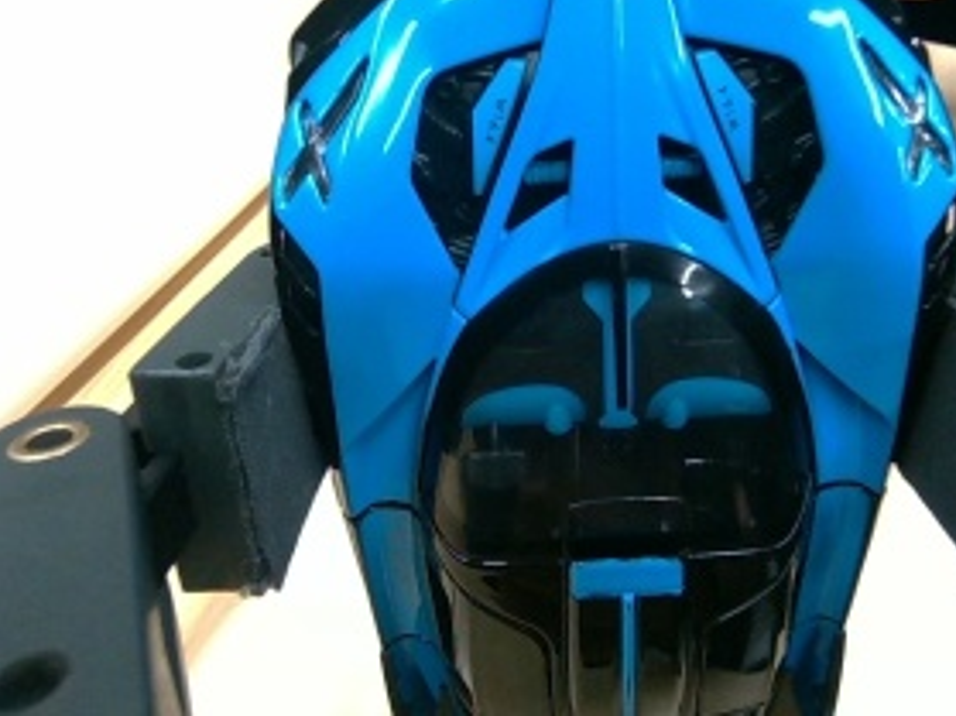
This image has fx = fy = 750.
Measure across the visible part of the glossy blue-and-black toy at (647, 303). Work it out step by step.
Physical span ≈ 6.9 cm
Edge pixels: (282, 303), (933, 303)
Span in pixels = 933 - 282 = 651 px
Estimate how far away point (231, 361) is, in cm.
7.4
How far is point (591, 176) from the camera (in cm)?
7.1
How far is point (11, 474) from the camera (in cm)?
6.5
